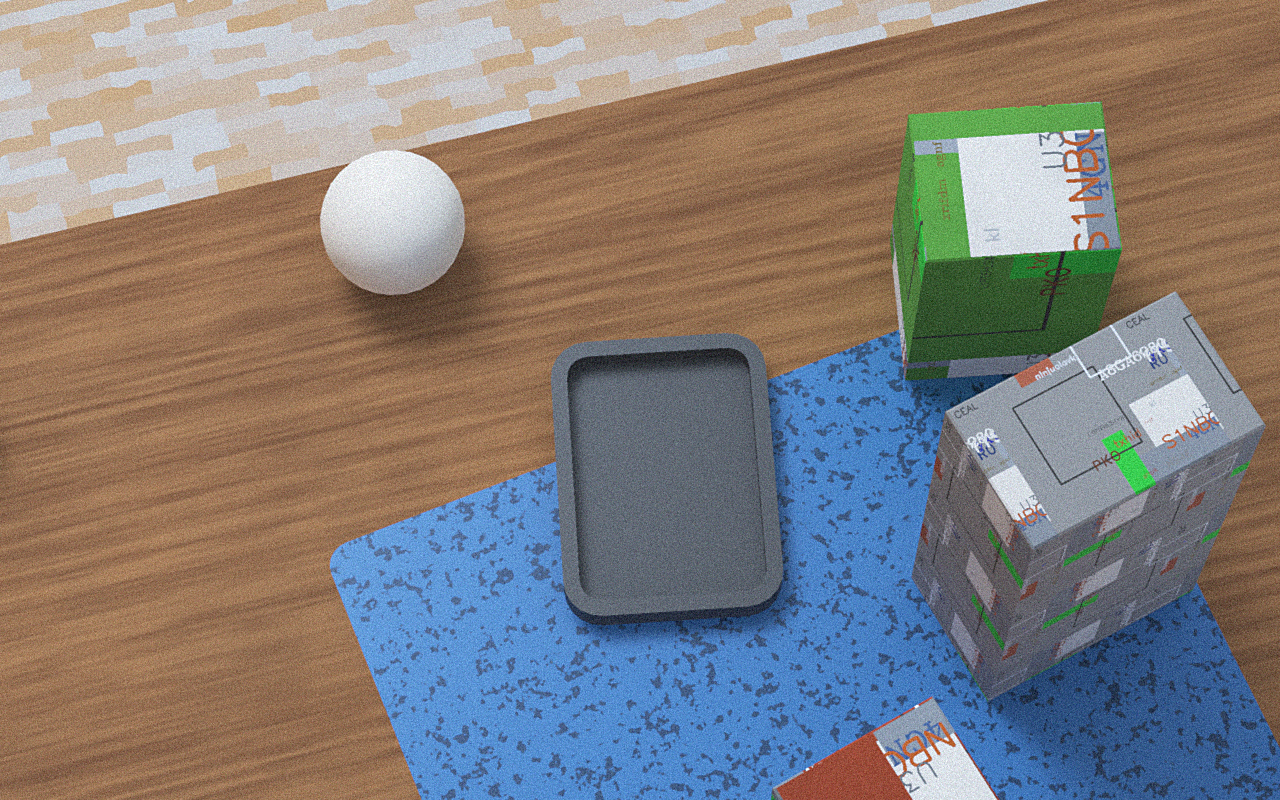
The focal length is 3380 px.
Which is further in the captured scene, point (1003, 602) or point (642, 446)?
point (642, 446)

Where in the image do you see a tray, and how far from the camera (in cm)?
(666, 479), 131.3 cm

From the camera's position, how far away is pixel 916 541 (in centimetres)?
130.5

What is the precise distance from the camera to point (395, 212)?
4.262 ft

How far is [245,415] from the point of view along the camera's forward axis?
1327 mm

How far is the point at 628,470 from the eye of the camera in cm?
131.4

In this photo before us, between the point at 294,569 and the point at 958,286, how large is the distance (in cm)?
27.8

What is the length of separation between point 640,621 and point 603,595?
17 millimetres

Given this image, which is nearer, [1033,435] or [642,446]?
[1033,435]

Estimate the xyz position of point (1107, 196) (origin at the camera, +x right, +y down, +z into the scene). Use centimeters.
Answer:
(17.1, -7.4, 123.5)

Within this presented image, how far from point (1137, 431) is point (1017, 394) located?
42 millimetres

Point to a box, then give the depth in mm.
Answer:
(1081, 494), 1129 mm

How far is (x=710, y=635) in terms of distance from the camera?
1.292m

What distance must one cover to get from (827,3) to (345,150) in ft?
1.113

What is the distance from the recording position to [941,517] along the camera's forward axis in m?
1.213

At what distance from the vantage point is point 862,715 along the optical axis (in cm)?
127.9

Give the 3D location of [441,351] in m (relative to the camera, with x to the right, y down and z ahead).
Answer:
(-0.079, -0.019, 1.337)

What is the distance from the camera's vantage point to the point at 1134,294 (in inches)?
52.94

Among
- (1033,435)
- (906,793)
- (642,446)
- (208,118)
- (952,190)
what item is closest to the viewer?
(906,793)
